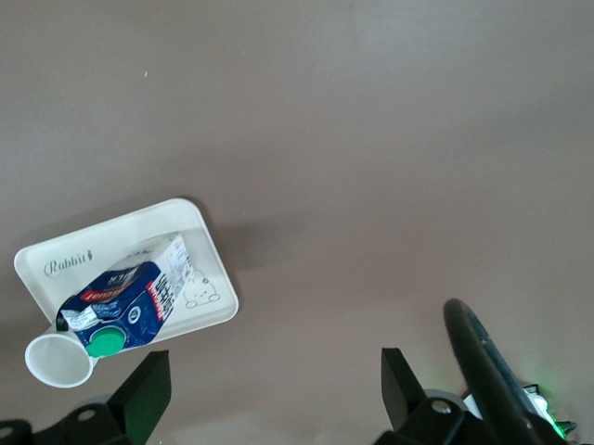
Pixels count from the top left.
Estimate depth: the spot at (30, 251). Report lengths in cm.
54.7 cm
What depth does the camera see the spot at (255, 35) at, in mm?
462 mm
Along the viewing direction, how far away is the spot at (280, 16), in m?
0.456 m
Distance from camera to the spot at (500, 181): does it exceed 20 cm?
yes
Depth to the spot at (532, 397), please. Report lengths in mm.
671 mm
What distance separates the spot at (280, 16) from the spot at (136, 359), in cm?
59.2 cm
